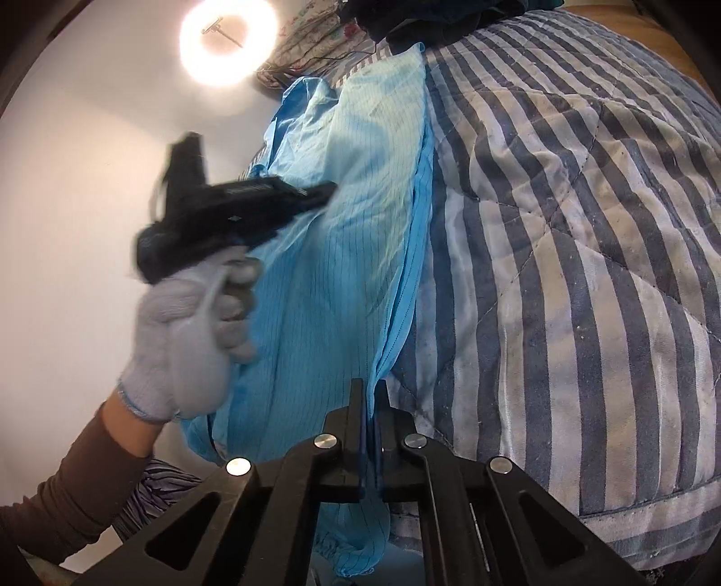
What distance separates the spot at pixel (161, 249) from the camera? About 12.2 centimeters from the camera.
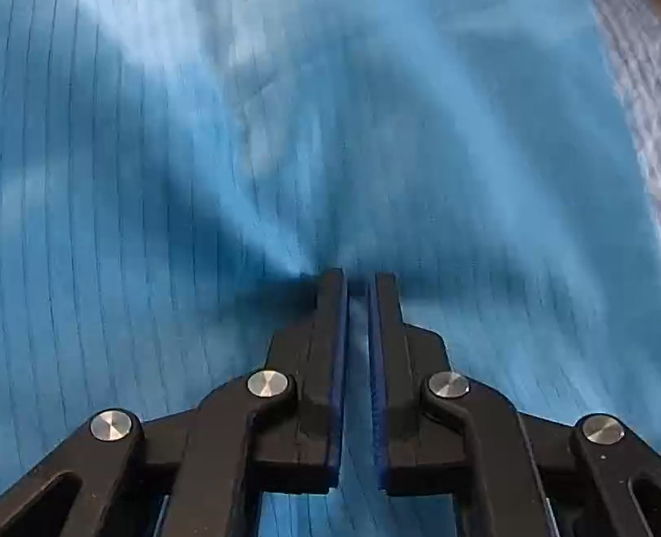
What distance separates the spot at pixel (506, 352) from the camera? About 14.0 centimeters from the camera.
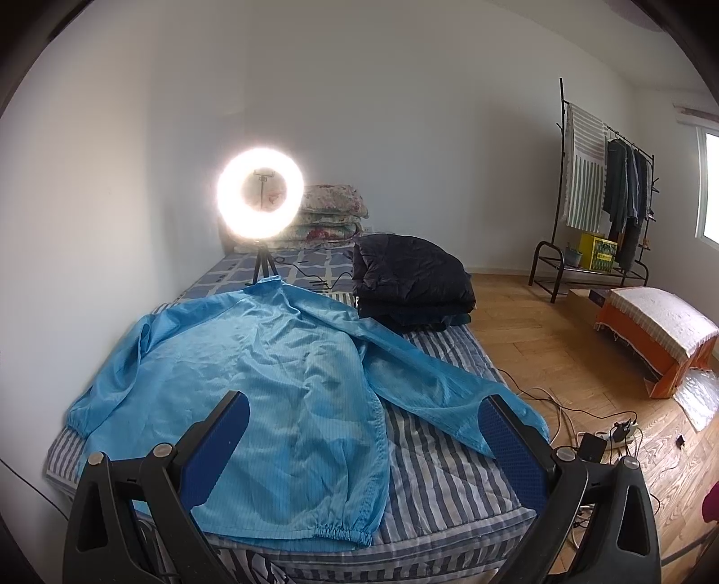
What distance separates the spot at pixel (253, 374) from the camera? About 51.3 centimeters from the camera.
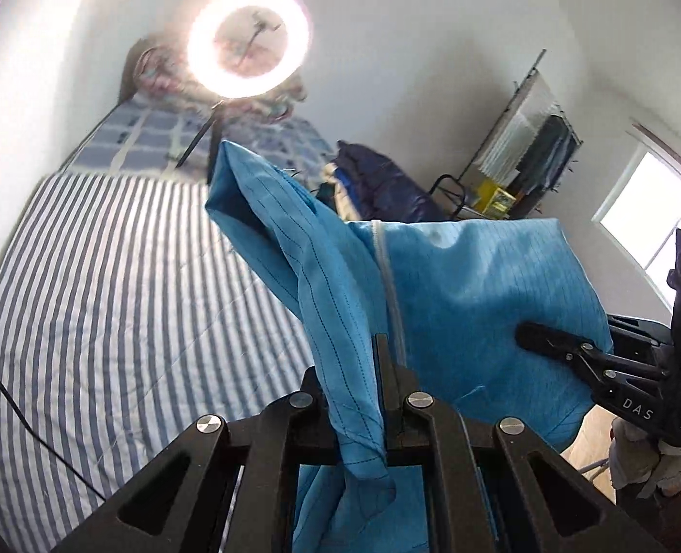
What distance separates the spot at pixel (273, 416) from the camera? About 7.2 centimeters from the camera.
